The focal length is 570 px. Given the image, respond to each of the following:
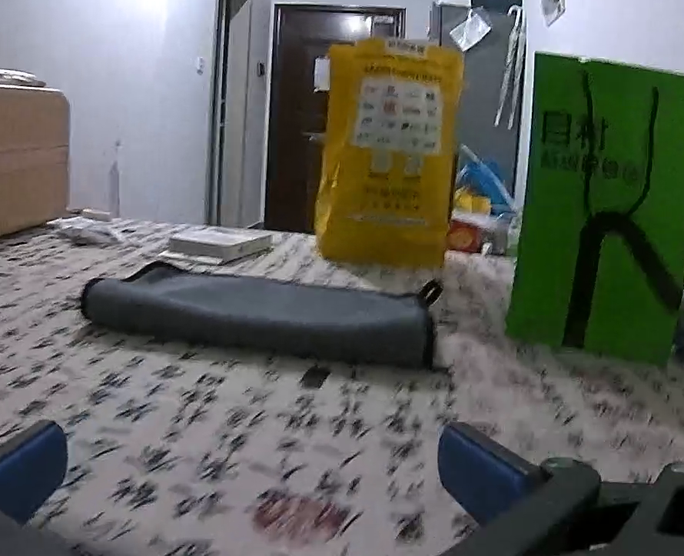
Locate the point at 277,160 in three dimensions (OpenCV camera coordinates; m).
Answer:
(-0.564, -1.047, 4.994)

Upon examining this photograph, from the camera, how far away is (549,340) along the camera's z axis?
52.1cm

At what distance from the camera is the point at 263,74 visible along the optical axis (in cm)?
475.1

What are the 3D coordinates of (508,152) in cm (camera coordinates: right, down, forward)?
(98.6, -72.6, 319.9)

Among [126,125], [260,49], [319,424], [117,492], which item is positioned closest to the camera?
[117,492]

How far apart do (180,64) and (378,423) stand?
3.24m

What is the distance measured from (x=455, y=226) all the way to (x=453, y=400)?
1.92 m

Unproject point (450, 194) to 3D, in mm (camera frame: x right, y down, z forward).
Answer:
(157, -118, 804)

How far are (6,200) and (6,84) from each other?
18.0cm

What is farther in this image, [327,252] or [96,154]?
[96,154]

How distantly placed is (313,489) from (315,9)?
5081 millimetres

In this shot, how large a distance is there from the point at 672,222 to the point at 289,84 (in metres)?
4.74

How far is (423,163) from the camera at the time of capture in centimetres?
75.2

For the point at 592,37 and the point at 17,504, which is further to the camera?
the point at 592,37

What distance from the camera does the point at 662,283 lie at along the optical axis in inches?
18.57

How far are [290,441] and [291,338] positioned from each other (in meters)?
0.13

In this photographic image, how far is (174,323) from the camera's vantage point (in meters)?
0.44

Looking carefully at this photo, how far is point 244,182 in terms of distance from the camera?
466.8 centimetres

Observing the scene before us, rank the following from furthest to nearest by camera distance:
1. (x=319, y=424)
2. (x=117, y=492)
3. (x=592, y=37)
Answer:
(x=592, y=37)
(x=319, y=424)
(x=117, y=492)

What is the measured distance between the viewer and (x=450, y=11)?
3.09 metres

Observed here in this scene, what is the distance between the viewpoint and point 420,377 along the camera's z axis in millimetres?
418

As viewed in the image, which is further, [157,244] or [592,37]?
[592,37]

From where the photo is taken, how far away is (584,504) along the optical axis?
0.261ft
